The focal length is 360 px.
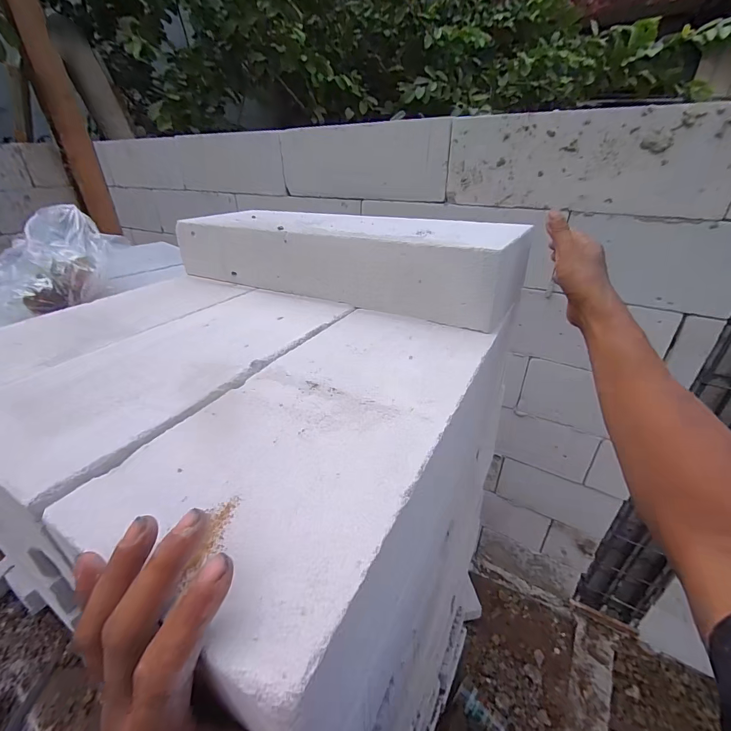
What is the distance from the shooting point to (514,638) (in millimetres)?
1296

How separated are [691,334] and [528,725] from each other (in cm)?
122.6

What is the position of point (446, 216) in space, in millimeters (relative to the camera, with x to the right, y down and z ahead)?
(224, -408, 978)

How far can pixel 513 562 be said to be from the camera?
4.527 ft

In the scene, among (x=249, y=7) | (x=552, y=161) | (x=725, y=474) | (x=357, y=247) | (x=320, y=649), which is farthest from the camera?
(x=249, y=7)

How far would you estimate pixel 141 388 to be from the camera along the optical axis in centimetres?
33.9

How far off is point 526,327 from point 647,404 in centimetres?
70.7

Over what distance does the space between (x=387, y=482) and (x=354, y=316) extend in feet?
0.961

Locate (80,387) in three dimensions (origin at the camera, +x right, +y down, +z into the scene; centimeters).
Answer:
(-27.2, 2.1, 34.0)

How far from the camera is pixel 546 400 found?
1.069 m

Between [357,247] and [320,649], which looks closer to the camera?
[320,649]

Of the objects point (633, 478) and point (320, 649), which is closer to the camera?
point (320, 649)

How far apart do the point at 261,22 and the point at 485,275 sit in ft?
6.205

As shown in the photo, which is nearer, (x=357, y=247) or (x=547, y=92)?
(x=357, y=247)

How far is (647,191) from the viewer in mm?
733

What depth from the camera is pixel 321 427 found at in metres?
0.284

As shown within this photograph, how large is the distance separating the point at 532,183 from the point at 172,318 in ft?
2.705

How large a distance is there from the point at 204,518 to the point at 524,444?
1.157 metres

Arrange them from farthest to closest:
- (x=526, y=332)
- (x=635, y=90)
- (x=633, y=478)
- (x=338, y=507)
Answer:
(x=635, y=90) → (x=526, y=332) → (x=633, y=478) → (x=338, y=507)

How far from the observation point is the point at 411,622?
33.3 centimetres

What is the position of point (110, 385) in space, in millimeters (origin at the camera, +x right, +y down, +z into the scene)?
(-246, 19, 344)

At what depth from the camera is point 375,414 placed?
0.975ft

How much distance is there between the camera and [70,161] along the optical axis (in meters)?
1.775
